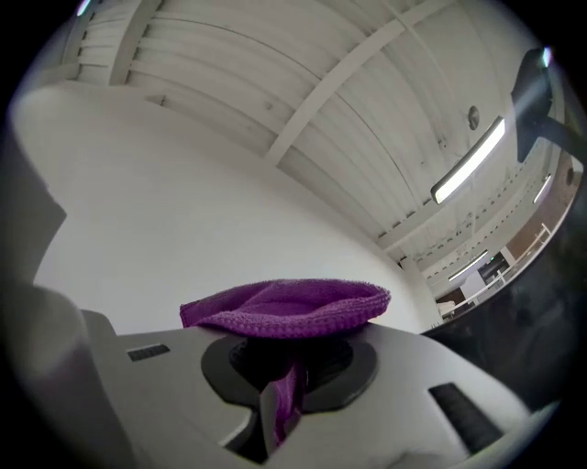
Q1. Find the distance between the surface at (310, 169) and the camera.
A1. The depth is 122 cm.

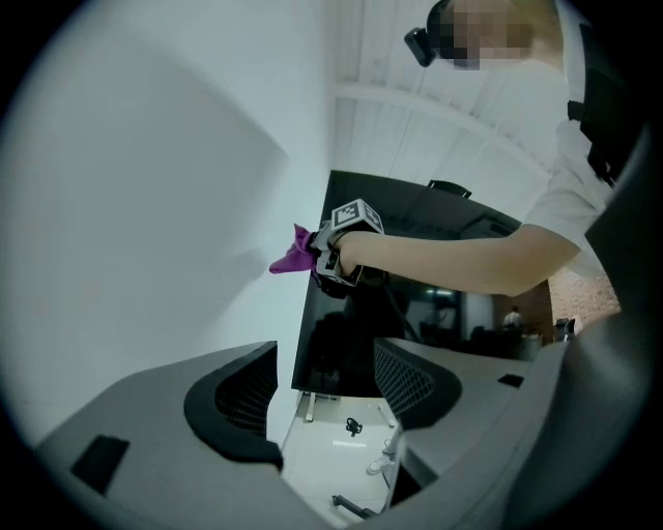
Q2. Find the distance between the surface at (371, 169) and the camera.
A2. The depth is 180 cm.

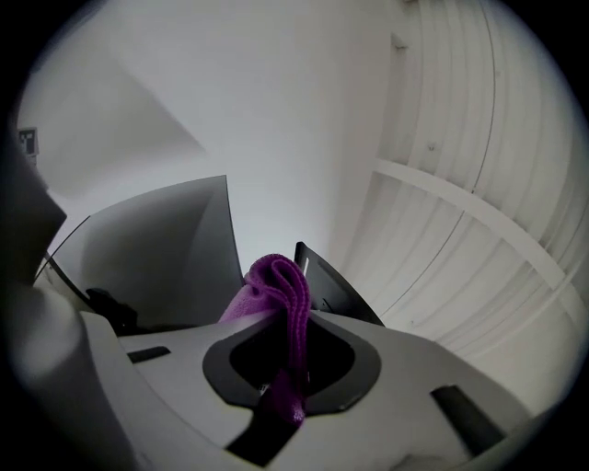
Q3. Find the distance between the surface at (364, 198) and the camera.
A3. The depth is 117 cm.

